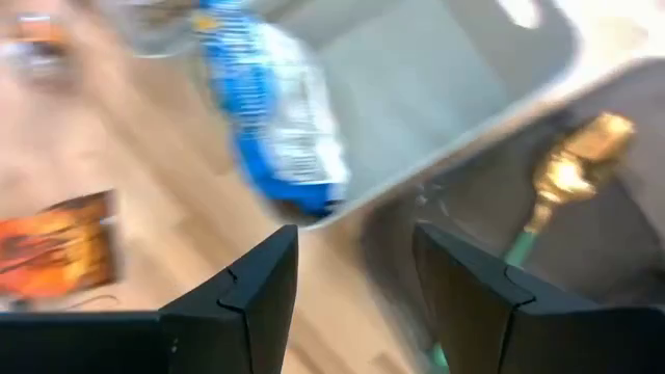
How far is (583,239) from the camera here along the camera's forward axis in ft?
0.778

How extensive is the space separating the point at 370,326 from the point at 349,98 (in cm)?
17.6

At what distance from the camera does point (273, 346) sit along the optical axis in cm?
7.7

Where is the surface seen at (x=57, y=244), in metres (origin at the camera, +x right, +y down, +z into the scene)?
(-0.228, 0.050, 0.281)

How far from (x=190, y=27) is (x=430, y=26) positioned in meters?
0.180

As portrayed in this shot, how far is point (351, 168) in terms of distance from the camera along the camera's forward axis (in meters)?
0.265

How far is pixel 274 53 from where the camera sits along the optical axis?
0.172 m

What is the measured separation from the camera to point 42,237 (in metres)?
0.278

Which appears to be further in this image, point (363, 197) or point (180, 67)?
point (180, 67)

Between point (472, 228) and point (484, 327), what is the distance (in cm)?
19.6

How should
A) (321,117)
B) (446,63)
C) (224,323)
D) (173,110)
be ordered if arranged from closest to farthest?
(224,323)
(321,117)
(446,63)
(173,110)

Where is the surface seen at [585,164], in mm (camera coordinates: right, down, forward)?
(168, -14, 221)

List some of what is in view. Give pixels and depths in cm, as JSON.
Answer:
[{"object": "blue ramen packet", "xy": [283, 125], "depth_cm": 17.7}, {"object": "gold-handled utensil", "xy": [572, 171], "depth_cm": 22.4}]

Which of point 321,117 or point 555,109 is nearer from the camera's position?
point 321,117

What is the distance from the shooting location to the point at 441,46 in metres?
0.266

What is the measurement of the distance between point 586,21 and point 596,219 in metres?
0.149

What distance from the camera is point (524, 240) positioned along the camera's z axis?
9.55 inches

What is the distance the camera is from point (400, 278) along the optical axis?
0.252 metres
